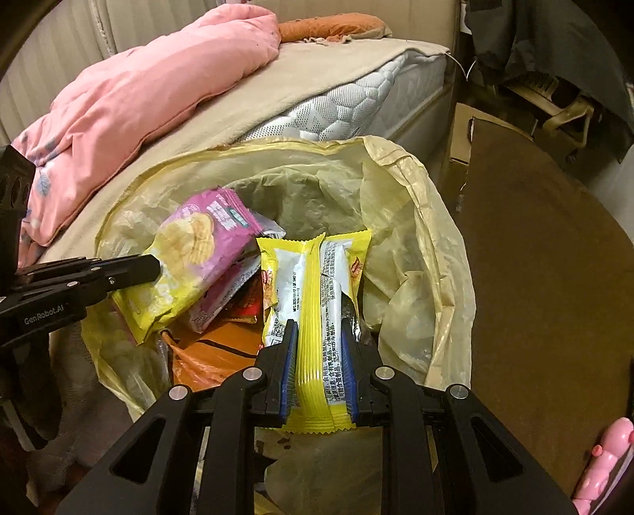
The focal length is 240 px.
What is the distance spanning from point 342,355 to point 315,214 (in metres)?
0.114

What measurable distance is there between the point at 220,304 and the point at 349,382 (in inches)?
4.37

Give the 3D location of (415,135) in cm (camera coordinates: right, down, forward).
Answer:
(30.3, -40.2, 63.6)

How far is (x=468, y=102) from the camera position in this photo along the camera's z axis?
37.19 inches

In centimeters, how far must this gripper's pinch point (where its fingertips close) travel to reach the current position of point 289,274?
3.8

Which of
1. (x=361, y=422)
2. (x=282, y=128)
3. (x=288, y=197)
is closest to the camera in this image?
(x=361, y=422)

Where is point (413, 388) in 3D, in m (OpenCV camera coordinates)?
(0.031, 0.039, 0.068)

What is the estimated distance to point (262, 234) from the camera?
17.0cm

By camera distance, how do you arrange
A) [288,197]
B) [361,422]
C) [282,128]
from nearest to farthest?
[361,422] < [288,197] < [282,128]

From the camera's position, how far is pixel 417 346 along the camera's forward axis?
0.317ft

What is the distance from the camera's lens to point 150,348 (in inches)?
5.20

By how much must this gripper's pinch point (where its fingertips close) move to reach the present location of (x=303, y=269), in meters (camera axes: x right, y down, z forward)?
(-0.009, -0.035, 0.011)

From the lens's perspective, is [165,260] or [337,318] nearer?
[337,318]

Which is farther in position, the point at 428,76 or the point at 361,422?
the point at 428,76

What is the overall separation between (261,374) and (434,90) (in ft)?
3.042

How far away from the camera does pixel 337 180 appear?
0.576ft

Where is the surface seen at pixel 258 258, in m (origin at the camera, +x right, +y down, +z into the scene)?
(-0.040, -0.006, 0.164)

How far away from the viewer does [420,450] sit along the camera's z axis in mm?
43

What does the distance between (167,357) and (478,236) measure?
0.215m

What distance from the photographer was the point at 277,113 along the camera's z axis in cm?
23.5

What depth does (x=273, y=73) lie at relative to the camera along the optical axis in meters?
0.348

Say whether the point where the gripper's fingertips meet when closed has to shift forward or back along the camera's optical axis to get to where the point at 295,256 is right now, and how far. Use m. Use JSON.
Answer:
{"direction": "forward", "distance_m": 0.019}

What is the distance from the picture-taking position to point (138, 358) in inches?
4.79

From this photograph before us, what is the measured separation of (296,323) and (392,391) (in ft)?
0.191

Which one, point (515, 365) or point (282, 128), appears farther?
point (282, 128)

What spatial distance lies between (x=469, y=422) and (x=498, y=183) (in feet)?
0.575

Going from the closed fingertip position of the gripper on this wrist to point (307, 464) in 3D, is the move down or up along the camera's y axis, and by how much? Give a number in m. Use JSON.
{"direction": "down", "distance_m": 0.056}
